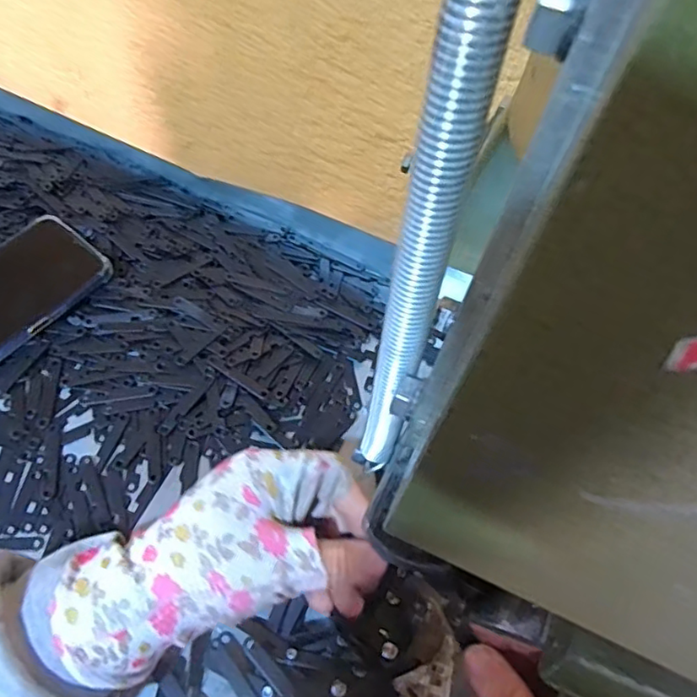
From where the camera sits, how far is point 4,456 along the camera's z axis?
14.32 inches

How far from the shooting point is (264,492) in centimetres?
27.3

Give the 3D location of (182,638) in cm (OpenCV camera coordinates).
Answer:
(-7.4, 12.9, 25.6)

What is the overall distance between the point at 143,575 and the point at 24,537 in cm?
13.9

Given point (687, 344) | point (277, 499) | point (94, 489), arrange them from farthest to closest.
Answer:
point (94, 489), point (277, 499), point (687, 344)

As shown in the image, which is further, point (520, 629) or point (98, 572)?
point (98, 572)

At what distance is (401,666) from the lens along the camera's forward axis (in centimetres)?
31.3

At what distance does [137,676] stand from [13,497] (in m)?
0.152

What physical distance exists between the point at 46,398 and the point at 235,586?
0.716ft

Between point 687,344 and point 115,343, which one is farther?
point 115,343

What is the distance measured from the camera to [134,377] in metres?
0.405

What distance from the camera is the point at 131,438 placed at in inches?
14.98

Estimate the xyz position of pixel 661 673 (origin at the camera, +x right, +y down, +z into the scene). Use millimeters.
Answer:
(82, 87, 160)

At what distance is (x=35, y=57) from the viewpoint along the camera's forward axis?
1.411 meters

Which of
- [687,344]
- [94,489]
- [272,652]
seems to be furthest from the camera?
[94,489]

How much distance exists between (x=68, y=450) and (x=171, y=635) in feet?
0.553

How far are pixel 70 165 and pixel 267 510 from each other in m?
0.377

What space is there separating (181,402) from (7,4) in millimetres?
1546

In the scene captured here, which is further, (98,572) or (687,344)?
(98,572)

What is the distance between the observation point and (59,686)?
235mm

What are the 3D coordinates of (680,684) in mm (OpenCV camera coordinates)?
(85, 87, 156)

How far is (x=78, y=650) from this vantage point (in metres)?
0.237

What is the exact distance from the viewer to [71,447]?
0.372 meters
